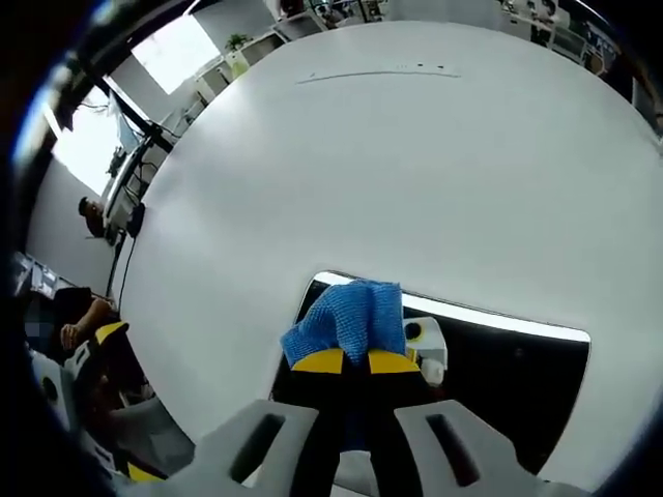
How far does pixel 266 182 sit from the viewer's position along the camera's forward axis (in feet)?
0.742

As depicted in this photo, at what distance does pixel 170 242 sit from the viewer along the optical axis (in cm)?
26.1

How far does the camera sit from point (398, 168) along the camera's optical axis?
0.181m

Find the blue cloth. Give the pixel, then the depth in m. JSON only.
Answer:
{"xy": [351, 319], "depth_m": 0.103}

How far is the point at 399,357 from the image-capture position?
3.78 inches

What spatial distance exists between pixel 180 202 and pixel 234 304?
9.93 inches

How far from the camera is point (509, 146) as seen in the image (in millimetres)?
156

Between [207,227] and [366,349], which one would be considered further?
[207,227]

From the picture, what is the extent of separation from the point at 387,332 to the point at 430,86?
31.0cm

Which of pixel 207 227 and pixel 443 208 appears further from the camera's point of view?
pixel 207 227

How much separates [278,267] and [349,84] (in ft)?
0.982

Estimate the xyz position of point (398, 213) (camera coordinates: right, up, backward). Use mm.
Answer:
(42, 31, -165)

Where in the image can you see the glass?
[517, 373]

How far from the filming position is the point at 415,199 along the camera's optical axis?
0.165 meters

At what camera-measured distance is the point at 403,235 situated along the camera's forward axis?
158mm

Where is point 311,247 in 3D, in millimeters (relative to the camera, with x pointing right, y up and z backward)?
(-27, 4, -177)

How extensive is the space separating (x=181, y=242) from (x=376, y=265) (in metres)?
0.271

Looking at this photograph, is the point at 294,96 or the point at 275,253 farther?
the point at 294,96

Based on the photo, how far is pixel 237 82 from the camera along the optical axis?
0.534 m
